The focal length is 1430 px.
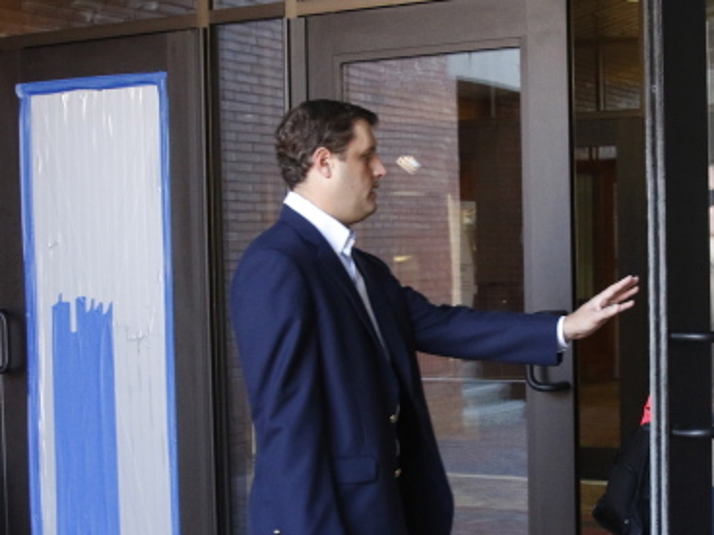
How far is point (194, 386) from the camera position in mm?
5042

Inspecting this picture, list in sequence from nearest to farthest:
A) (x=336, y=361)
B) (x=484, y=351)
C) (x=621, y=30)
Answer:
(x=336, y=361)
(x=484, y=351)
(x=621, y=30)

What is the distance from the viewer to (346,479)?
3072 millimetres

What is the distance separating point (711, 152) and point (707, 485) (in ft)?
2.70

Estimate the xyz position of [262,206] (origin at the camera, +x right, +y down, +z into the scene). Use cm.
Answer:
(-32, -21, 499)

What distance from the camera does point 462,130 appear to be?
448cm

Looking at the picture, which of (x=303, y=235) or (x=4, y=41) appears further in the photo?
(x=4, y=41)

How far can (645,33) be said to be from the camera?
130 inches

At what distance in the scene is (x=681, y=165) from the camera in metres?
3.31

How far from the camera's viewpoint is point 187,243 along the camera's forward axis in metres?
5.06

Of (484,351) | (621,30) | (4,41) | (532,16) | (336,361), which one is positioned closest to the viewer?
(336,361)

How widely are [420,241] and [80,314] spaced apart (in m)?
1.46

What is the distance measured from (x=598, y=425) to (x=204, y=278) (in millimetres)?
4721

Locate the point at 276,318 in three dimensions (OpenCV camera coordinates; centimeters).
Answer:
(-17, 11, 306)

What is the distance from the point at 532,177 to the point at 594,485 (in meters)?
4.64

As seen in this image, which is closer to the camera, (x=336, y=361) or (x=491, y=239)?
(x=336, y=361)

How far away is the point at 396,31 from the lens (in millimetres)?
4632

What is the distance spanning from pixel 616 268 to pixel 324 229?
18.7ft

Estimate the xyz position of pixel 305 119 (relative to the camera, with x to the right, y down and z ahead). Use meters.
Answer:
(-0.12, -0.34, 3.33)

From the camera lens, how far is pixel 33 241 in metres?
5.46

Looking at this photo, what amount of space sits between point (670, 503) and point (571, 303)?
0.99 metres

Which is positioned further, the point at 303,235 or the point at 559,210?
the point at 559,210

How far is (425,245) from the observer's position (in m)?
4.57
